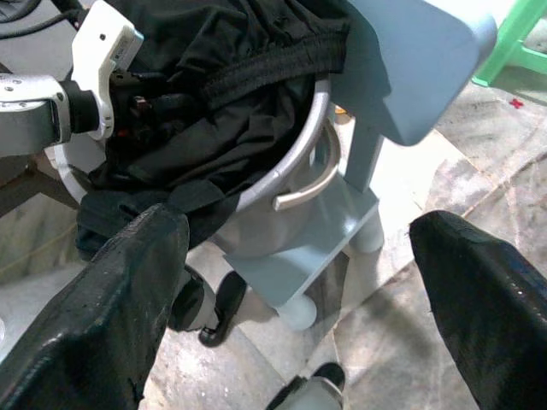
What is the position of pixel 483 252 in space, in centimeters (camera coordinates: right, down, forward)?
(4.3, 1.0, 7.1)

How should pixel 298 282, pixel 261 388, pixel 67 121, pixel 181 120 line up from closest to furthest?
pixel 67 121 → pixel 181 120 → pixel 298 282 → pixel 261 388

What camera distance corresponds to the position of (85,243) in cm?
32.8

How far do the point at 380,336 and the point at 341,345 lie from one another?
0.088 meters

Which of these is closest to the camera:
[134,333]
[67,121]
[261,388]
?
[134,333]

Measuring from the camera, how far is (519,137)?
2.812ft

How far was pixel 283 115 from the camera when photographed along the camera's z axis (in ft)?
1.089

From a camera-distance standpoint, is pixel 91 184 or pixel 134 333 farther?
pixel 91 184

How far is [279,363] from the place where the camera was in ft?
2.528

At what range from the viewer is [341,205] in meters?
0.619

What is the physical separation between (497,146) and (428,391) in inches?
23.61

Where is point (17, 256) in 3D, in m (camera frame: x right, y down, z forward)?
(-0.785, 0.164, 1.049)

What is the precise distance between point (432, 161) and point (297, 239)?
1.561 ft

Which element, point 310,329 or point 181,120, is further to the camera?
point 310,329

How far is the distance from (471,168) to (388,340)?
18.25 inches

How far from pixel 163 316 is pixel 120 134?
0.981 feet

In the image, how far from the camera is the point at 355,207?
0.613m

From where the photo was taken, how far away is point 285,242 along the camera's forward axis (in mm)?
595

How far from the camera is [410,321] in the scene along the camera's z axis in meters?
0.753

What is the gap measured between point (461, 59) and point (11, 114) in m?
0.353

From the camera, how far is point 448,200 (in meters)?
0.834

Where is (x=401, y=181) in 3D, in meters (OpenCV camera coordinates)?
(0.320, -0.054, 0.871)
